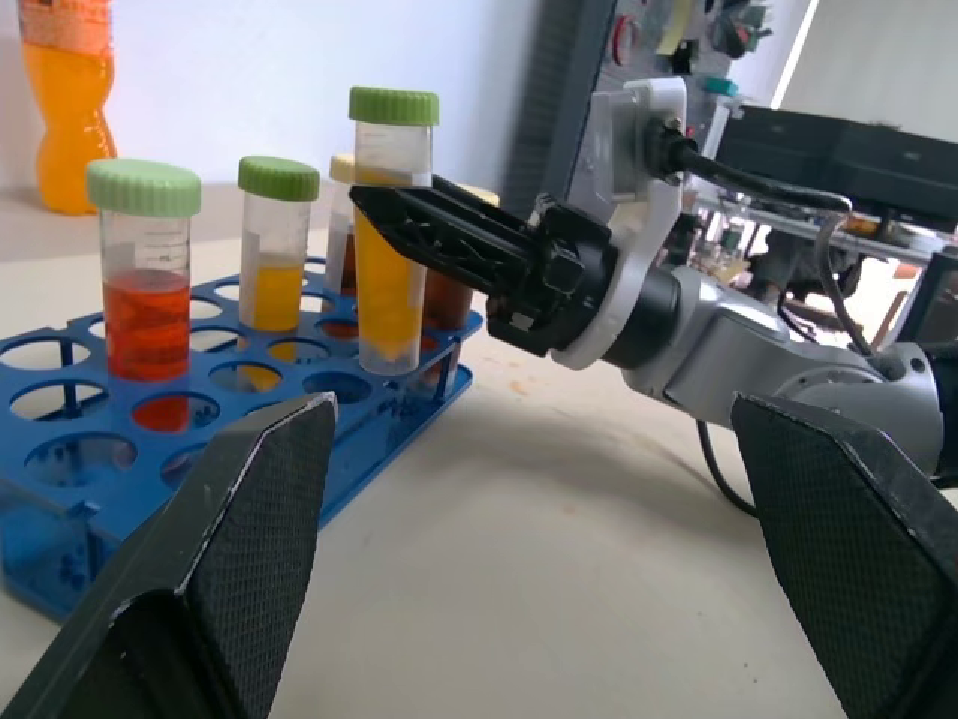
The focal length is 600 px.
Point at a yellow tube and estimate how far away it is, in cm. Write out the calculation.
Position in the image: (280, 225)
Edges: (279, 159), (279, 331)
Size in the image = 331 - 159 = 172 px
Physical size ≈ 7.8 cm
Depth = focal length * physical size / size in the image = 600 * 7.8 / 172 = 27.2 cm
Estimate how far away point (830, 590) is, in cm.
7.5
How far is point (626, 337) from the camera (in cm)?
25.0
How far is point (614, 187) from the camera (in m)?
0.22
